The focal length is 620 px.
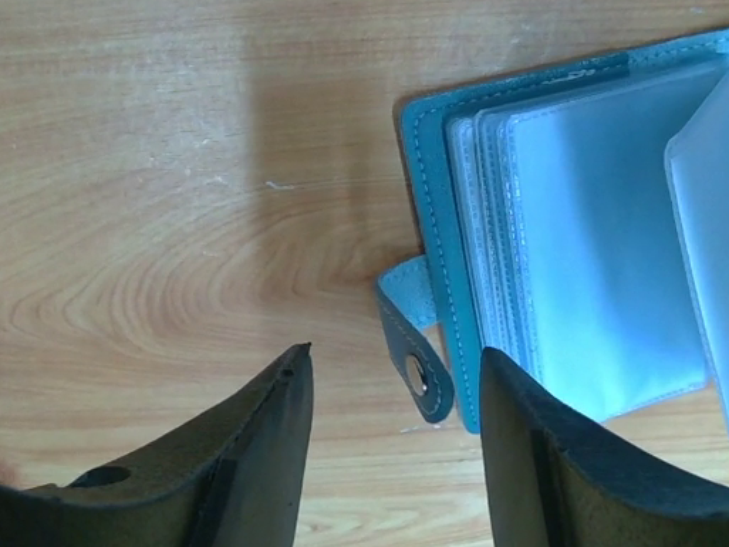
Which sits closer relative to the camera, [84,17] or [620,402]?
[84,17]

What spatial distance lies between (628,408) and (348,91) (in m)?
0.122

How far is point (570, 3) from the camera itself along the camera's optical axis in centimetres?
14.5

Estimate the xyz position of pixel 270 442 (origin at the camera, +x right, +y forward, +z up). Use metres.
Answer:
(-0.015, 0.098, -0.027)

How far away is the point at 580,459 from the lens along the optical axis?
0.080 meters

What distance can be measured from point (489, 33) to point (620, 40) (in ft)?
0.109

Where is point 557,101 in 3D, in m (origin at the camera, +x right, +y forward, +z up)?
(0.046, 0.146, 0.041)

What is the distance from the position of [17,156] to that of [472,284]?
11.8 centimetres

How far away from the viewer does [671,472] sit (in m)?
0.076

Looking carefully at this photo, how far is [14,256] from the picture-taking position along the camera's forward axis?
0.532 ft

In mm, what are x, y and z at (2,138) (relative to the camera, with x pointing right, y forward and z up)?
(-86, 150, 32)

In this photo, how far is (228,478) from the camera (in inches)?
2.98

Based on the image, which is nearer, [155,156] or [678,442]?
[155,156]

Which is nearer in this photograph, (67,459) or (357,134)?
(357,134)

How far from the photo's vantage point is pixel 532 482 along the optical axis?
88mm

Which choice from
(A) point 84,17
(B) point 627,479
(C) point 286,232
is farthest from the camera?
(C) point 286,232

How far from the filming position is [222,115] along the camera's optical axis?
0.495 feet

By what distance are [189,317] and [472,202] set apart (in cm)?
8.3

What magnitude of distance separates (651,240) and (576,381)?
45 millimetres

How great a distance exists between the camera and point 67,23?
0.141 m

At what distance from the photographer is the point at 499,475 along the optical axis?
0.117 metres

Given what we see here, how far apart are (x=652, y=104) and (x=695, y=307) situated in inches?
2.16

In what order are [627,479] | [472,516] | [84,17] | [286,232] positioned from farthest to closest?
[472,516] > [286,232] > [84,17] > [627,479]
